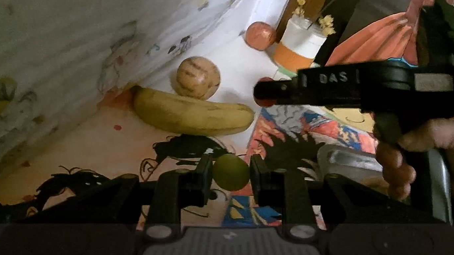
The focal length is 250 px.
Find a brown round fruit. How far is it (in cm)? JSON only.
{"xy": [198, 79], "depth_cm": 26.1}
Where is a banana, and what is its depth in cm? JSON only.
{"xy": [172, 112], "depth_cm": 21.6}
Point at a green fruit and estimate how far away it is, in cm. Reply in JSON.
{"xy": [231, 172], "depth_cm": 13.8}
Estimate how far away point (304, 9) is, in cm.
50.1
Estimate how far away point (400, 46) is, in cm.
61.8
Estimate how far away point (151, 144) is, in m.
0.21
